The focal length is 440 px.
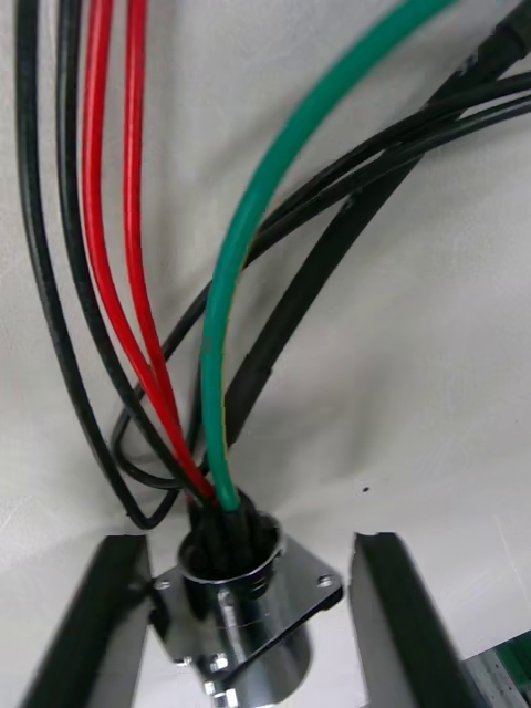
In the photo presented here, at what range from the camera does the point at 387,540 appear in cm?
9.4

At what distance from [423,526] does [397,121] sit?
0.102 metres

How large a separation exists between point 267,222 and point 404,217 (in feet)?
0.075

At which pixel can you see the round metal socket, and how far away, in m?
(249, 602), 0.085 m

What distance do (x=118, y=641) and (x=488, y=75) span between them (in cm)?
11.0

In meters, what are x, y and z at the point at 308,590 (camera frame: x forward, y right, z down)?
(0.089, 0.010, 0.049)

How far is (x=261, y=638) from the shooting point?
8.4 centimetres

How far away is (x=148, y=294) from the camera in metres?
0.070

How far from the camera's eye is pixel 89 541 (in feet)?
0.311

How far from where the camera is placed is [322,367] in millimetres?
83

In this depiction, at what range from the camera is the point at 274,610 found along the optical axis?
86mm

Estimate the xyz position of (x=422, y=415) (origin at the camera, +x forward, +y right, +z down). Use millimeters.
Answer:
(96, 35, 14)

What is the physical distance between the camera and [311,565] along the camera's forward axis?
0.306ft

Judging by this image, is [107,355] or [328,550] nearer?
[107,355]

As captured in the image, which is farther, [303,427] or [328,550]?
[328,550]

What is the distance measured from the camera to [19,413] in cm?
7.3

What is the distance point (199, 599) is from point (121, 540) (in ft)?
0.071
